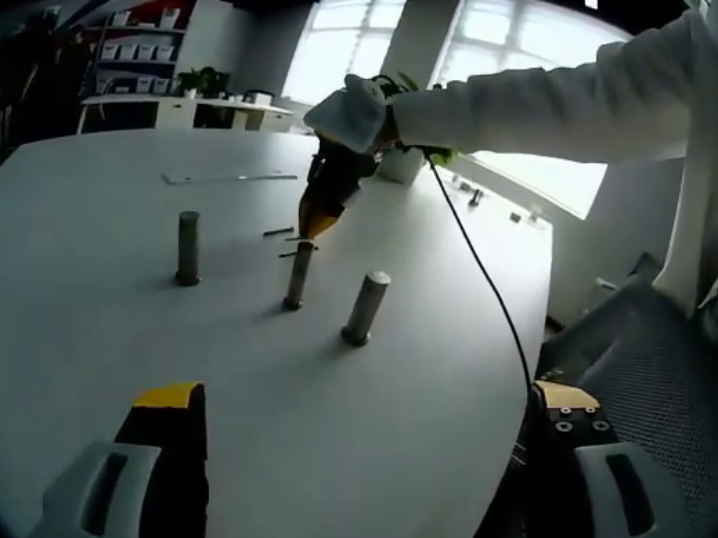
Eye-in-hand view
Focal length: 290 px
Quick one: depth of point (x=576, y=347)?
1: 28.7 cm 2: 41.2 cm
1

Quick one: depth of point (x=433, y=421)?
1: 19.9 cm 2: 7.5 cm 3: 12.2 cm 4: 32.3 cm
1

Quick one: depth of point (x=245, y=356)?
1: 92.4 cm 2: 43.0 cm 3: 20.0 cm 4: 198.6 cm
3

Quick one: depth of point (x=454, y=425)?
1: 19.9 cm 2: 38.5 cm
1

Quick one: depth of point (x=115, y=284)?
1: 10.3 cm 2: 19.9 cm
2

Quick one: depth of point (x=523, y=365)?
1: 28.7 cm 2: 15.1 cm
1

